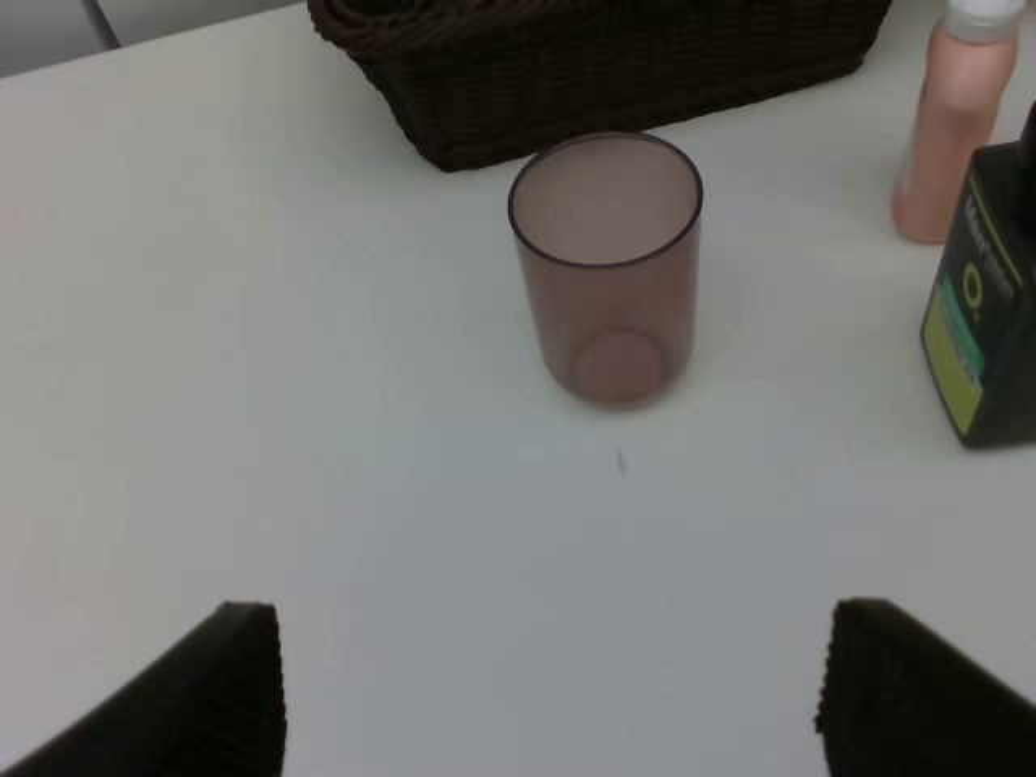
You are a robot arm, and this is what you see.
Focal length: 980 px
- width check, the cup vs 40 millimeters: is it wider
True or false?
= true
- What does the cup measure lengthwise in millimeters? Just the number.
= 105
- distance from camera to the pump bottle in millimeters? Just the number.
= 324
